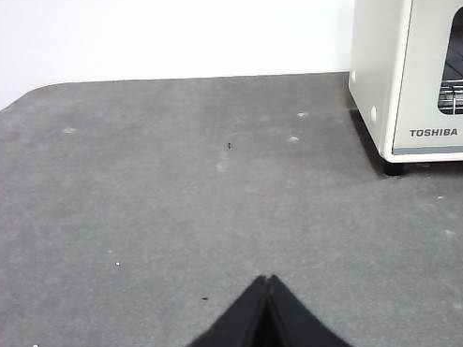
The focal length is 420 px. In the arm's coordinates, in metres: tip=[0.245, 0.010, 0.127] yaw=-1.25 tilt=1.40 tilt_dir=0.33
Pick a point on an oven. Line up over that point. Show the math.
Oven: at (421, 77)
Where the gripper would land: below the picture
Error right in the picture ≈ 0.126 m
Error up in the picture ≈ 0.267 m
Picture right, in the arm's axes = (cos(yaw), sin(yaw)) = (cos(-1.25), sin(-1.25)) = (0.315, -0.949)
Picture up, in the arm's axes = (-sin(yaw), cos(yaw)) = (0.949, 0.315)
Move = error right × picture right + error up × picture up = 0.126 × (0.315, -0.949) + 0.267 × (0.949, 0.315) = (0.293, -0.035) m
Goal = tip + move = (0.245, 0.010) + (0.293, -0.035) = (0.538, -0.025) m
Length of the move = √(0.293² + (-0.035)²) = 0.295 m
Lined up before moving (within 0.02 m)? 0.295 ≥ 0.02, so no
